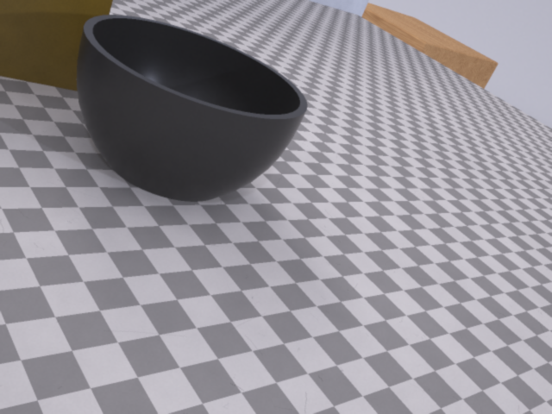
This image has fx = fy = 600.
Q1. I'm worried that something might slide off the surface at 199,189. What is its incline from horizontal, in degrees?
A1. 56

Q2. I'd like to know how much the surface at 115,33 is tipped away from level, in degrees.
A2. 88

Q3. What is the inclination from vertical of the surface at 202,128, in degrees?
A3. 4

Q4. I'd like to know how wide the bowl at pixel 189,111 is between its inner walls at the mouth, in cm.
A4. 10

